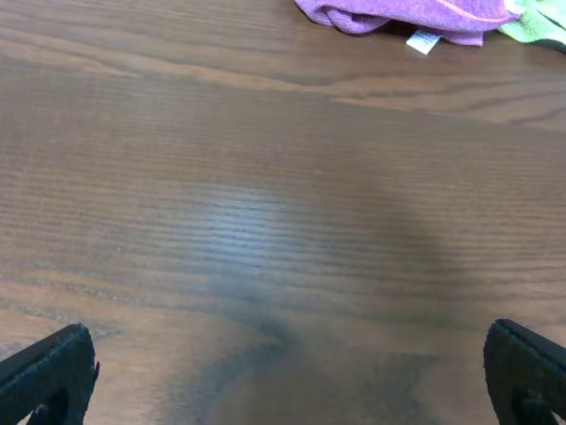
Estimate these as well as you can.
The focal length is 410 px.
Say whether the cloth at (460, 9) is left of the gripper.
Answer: no
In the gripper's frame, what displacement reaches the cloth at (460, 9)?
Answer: 14.5 cm right, then 8.1 cm up, then 29.4 cm forward
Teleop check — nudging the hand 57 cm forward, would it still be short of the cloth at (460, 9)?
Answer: no
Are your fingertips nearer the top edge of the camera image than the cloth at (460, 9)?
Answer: no
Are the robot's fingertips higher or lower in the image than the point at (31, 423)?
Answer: higher
